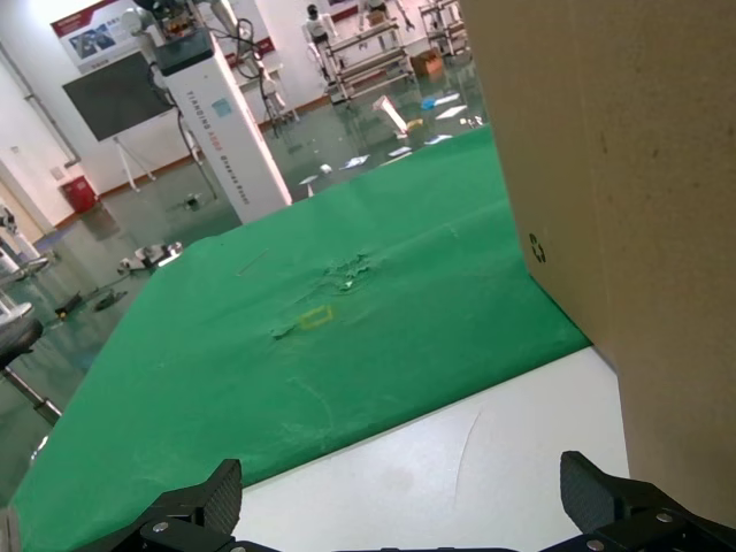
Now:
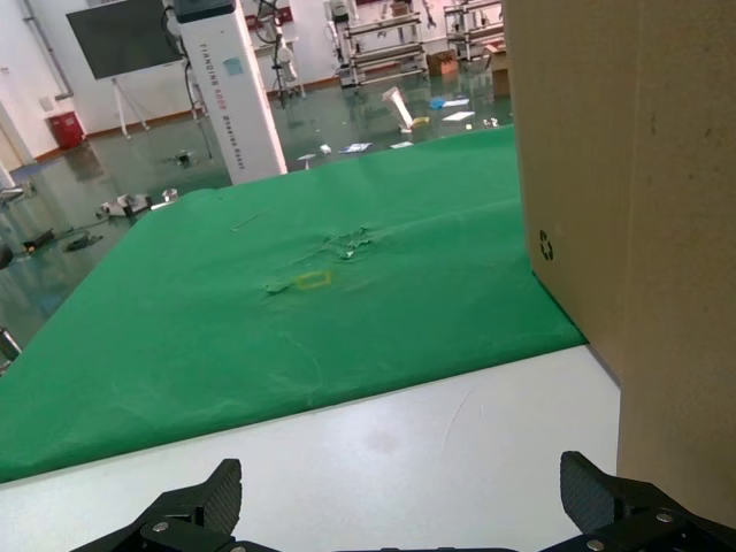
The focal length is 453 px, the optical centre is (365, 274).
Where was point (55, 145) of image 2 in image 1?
[71, 210]
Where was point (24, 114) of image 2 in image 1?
[39, 186]
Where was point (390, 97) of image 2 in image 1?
[380, 106]
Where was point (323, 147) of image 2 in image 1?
[324, 167]
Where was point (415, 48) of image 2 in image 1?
[398, 53]
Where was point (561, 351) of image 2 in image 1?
[566, 357]
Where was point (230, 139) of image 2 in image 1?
[231, 177]
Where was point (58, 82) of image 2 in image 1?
[64, 150]
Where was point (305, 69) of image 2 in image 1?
[294, 93]
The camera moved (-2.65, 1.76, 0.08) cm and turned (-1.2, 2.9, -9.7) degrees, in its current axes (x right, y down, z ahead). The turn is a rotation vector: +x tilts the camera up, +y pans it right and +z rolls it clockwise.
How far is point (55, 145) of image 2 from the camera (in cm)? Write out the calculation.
In image 1: (71, 210)
Lens distortion: small
Without the rotation = (71, 210) rotated by (1.2, -2.9, 9.7) degrees = (53, 145)
Disparity in x = 53 - 55 = -2 px, too small to triangulate
Estimated depth ≈ 577.3 cm
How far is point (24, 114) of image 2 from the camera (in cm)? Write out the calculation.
In image 1: (39, 186)
Lens distortion: small
Without the rotation = (39, 186) rotated by (1.2, -2.9, 9.7) degrees = (22, 114)
Disparity in x = 22 - 24 = -2 px, too small to triangulate
Estimated depth ≈ 541.7 cm
